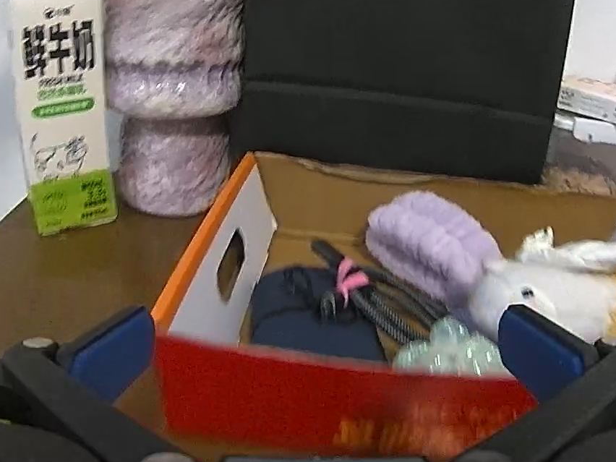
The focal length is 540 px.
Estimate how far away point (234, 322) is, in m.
0.32
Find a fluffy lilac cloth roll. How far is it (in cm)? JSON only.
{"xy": [420, 237], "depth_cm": 37.4}
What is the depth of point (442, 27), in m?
0.40
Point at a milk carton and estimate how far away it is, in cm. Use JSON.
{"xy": [58, 38], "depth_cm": 36.4}
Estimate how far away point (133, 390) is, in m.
0.27
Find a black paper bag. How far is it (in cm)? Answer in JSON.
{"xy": [408, 9], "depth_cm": 39.4}
